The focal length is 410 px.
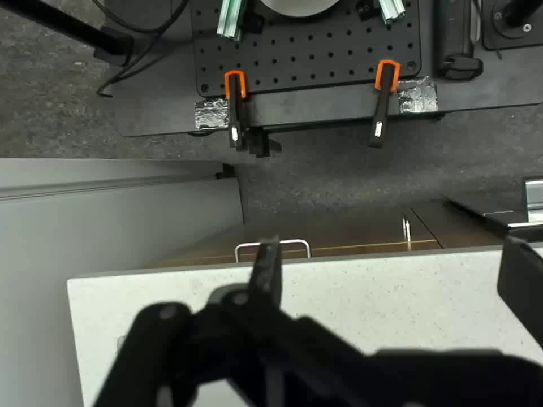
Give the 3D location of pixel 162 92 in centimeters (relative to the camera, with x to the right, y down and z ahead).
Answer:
(-14.0, -14.3, 55.1)

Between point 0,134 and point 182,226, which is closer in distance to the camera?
point 182,226

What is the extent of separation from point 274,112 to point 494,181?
84.0cm

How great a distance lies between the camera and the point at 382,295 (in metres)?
0.42

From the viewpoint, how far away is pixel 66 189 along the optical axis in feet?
1.96

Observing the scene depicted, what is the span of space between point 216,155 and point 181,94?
73.6 centimetres

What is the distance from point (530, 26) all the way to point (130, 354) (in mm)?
516

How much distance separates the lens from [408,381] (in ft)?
0.26

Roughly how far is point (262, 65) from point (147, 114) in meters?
0.17

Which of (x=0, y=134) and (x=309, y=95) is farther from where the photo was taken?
(x=0, y=134)

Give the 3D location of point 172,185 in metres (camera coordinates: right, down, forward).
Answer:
(-0.202, -0.038, 0.875)

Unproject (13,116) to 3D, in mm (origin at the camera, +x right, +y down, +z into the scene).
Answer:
(-845, -286, 1455)

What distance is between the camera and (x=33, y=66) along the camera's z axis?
1.42 metres

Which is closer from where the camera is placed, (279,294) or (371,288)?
(279,294)

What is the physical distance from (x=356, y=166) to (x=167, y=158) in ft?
1.91

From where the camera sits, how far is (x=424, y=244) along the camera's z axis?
1.568ft

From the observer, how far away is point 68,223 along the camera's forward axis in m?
0.58

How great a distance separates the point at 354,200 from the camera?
3.920 feet

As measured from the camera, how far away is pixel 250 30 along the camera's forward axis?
511 millimetres

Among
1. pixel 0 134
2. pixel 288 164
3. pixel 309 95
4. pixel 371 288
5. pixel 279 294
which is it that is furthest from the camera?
pixel 0 134

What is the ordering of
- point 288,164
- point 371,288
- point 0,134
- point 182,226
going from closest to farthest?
point 371,288
point 182,226
point 288,164
point 0,134

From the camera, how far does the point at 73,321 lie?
0.53m

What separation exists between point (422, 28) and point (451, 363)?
18.39 inches
